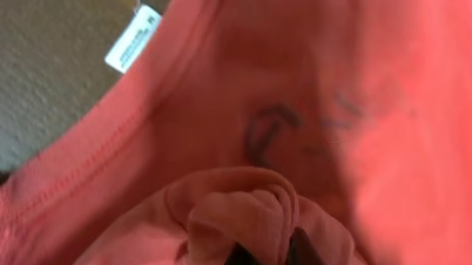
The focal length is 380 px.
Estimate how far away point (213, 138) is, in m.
0.194
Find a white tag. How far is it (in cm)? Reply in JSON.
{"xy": [133, 41], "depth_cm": 18.2}
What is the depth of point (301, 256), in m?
0.075
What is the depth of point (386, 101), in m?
0.244
